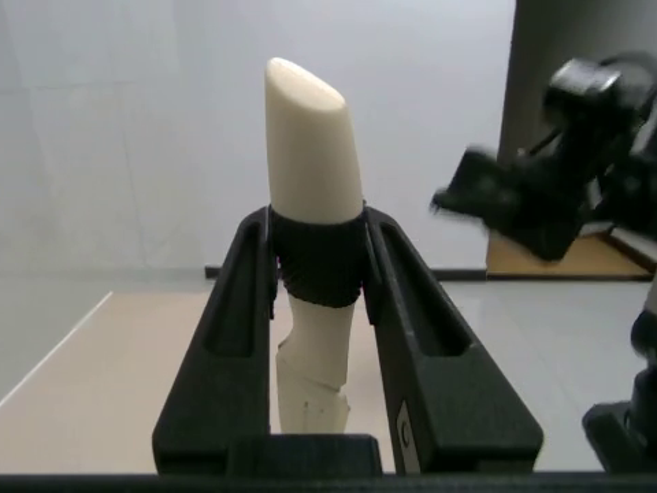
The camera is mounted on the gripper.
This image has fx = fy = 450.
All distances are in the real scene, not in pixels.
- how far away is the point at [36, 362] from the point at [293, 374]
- 29.7 inches
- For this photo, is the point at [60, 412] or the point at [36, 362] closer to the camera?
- the point at [60, 412]
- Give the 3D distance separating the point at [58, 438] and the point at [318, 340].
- 23.1 inches
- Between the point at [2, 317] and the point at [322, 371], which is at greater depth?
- the point at [2, 317]
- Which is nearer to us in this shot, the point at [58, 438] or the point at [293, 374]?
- the point at [293, 374]
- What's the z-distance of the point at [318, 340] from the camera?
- 5.0 inches
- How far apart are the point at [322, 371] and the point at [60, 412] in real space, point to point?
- 24.6 inches
